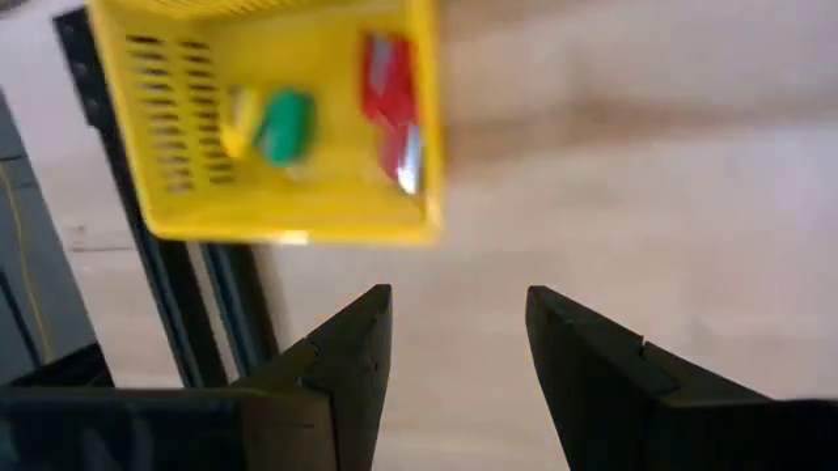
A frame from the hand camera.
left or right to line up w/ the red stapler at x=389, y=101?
left
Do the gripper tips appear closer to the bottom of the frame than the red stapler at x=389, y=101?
yes
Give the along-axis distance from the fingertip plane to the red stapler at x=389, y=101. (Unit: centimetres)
9.9
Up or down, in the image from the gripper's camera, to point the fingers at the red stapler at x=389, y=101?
up
